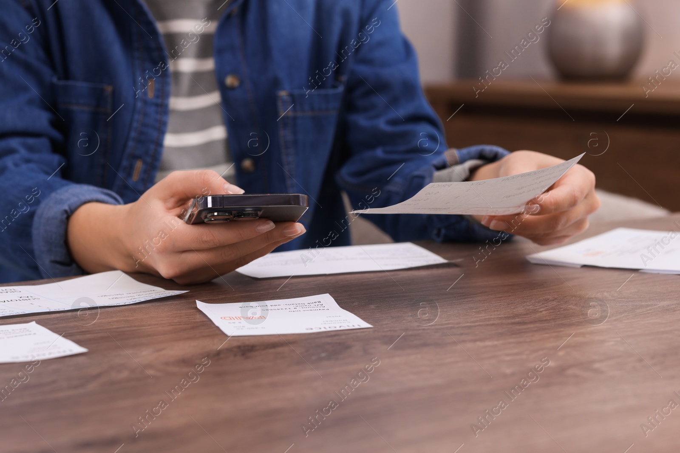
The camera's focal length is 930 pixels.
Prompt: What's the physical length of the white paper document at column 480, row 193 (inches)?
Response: 7.5

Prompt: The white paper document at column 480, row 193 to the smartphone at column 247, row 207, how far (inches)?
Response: 7.4

